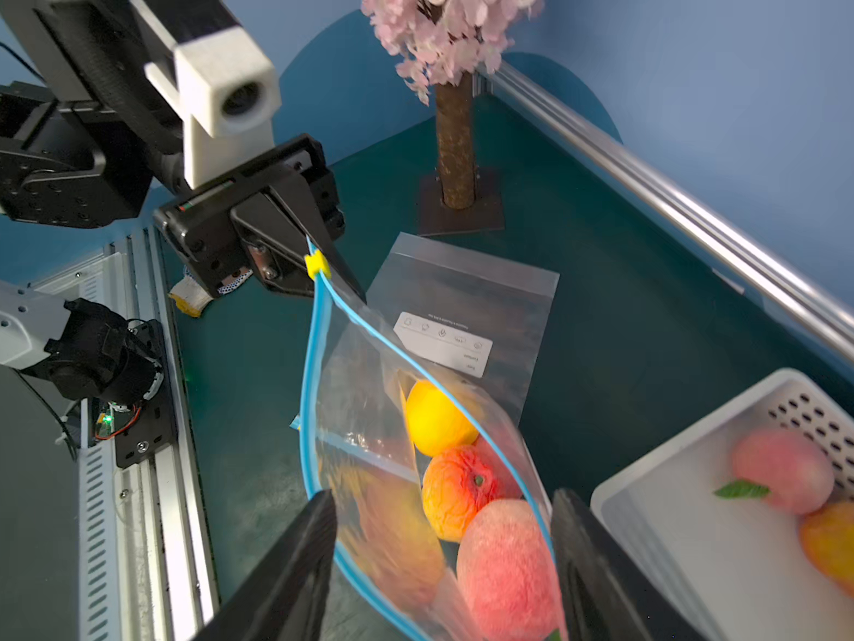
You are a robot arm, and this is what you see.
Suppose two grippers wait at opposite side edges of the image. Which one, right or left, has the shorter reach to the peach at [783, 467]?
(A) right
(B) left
A
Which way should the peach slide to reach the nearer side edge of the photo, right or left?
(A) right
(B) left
A
